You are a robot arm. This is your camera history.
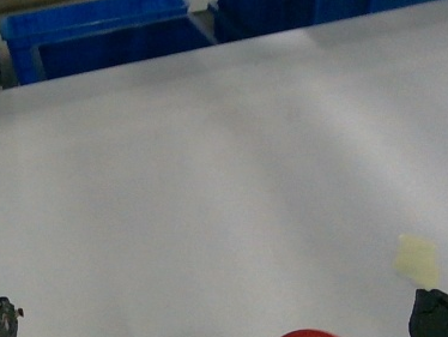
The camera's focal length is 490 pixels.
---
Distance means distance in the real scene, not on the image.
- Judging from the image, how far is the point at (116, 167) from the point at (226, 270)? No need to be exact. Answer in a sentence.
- The distance from the point at (116, 167) to the point at (226, 270) is 106 mm.
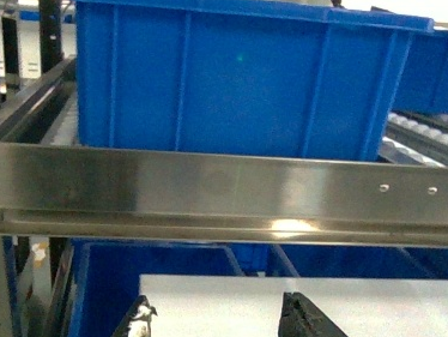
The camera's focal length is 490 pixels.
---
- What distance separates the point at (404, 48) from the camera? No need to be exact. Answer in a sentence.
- The camera is separated from the point at (404, 48) by 500 mm.
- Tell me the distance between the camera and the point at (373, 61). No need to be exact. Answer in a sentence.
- Looking through the camera, the point at (373, 61) is about 494 mm away.
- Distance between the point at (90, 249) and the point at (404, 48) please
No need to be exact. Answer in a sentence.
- The direct distance between the point at (90, 249) and the point at (404, 48) works out to 747 mm.
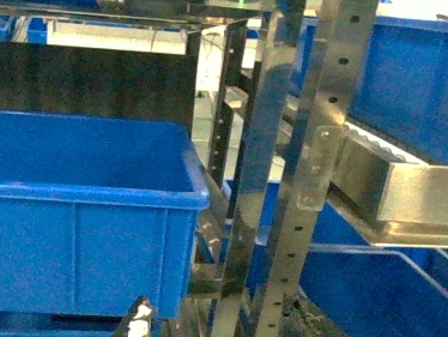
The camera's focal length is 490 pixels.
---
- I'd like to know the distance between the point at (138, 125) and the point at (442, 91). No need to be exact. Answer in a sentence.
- Measured in 3D, the distance from the point at (138, 125) to the point at (442, 91) is 444 mm.
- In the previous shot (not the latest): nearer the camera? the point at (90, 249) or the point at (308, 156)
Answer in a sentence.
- From the camera's viewpoint, the closer of the point at (90, 249) and the point at (308, 156) is the point at (308, 156).
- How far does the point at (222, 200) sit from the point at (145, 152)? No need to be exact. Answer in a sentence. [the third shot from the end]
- The point at (222, 200) lies at a distance from the point at (145, 152) of about 66 mm.
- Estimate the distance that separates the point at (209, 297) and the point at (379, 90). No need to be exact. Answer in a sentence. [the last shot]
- Measured point to point, the point at (209, 297) and the point at (379, 90) are 411 mm apart.
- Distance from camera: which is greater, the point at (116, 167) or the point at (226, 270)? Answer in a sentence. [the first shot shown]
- Checking the point at (116, 167) against the point at (226, 270), the farther from the camera turns out to be the point at (116, 167).
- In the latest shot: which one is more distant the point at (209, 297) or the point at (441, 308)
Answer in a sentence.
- Of the two, the point at (209, 297) and the point at (441, 308), the farther is the point at (441, 308).
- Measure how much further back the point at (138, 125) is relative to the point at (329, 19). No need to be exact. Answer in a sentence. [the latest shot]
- Relative to the camera, the point at (138, 125) is deeper than the point at (329, 19) by 206 mm.
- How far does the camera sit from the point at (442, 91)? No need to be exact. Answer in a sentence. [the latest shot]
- The point at (442, 91) appears at a camera distance of 637 mm.
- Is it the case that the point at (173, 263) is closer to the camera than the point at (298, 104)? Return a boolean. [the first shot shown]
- true
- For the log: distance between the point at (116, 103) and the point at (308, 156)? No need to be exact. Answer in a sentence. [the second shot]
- The point at (116, 103) and the point at (308, 156) are 204 mm apart.
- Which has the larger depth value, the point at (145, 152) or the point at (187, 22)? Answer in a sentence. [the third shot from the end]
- Checking the point at (145, 152) against the point at (187, 22), the farther from the camera turns out to be the point at (187, 22).
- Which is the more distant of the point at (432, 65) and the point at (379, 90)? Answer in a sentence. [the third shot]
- When the point at (432, 65) and the point at (379, 90) are compared by camera distance, the farther is the point at (379, 90).
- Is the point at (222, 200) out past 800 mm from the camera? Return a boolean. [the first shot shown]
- false
